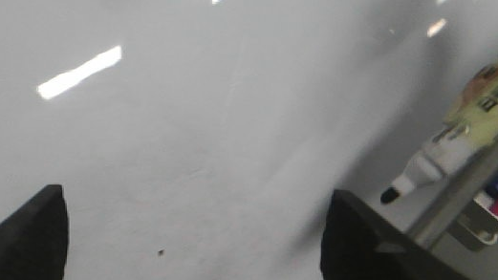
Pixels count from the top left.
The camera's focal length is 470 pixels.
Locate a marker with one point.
column 440, row 154
